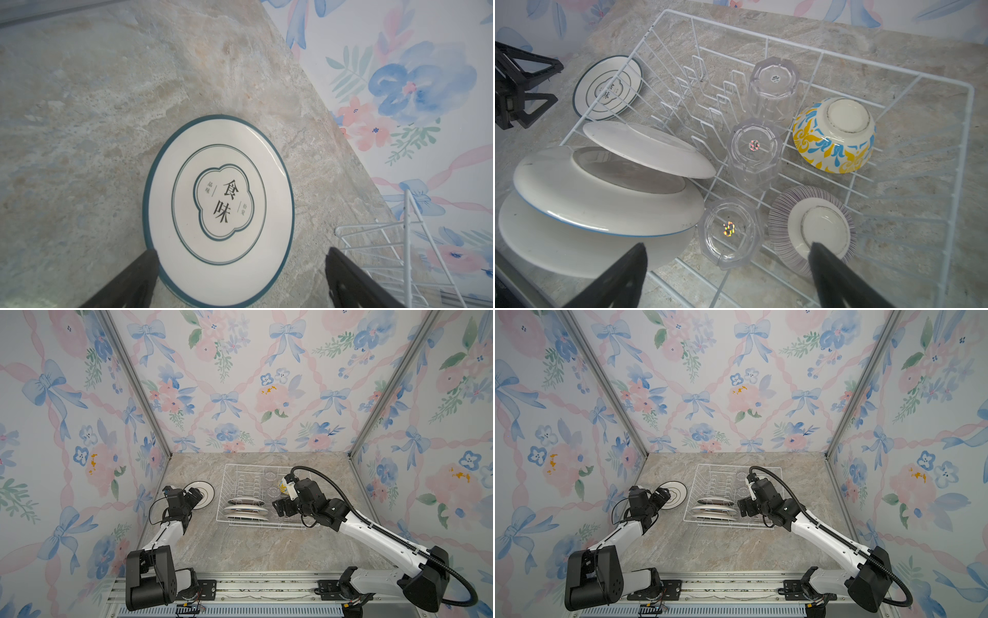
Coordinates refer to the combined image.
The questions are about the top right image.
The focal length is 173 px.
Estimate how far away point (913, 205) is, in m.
0.260
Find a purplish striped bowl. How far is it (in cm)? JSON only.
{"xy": [812, 229], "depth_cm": 19.4}
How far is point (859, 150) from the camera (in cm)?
23.4
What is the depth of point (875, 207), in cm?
26.6
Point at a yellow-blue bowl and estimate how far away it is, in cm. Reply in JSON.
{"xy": [834, 136], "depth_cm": 23.5}
